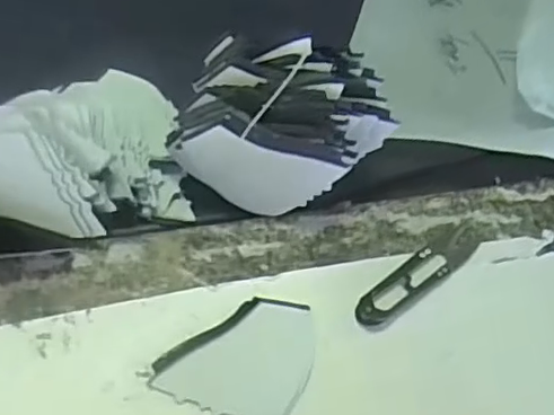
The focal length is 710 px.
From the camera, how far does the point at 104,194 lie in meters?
0.41

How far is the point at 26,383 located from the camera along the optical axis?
0.36 metres

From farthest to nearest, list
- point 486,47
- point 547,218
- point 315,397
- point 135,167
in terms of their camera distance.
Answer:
1. point 486,47
2. point 547,218
3. point 135,167
4. point 315,397

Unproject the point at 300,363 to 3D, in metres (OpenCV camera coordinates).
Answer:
(0.013, 0.086, 0.391)

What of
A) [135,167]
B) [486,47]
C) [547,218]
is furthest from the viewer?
[486,47]

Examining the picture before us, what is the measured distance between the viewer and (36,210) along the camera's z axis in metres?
0.41

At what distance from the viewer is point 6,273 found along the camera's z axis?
397mm

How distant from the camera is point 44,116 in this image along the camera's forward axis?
1.349ft

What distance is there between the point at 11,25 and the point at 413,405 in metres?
0.40

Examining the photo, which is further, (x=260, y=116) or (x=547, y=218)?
(x=547, y=218)

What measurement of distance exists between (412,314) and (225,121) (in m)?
0.16

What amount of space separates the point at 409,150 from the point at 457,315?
0.14m

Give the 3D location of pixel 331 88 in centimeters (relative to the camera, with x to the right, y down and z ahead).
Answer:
(3.2, -7.1, 42.8)

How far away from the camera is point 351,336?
406 millimetres

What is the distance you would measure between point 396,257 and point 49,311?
206 millimetres

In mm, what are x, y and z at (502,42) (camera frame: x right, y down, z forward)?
(184, -135, 592)

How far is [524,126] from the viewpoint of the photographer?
0.52 m

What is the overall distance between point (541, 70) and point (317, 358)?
287 mm

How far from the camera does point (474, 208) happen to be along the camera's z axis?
18.76 inches

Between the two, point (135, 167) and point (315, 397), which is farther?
point (135, 167)

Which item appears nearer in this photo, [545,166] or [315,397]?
[315,397]

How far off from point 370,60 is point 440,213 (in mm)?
158

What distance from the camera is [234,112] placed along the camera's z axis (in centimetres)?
42.1
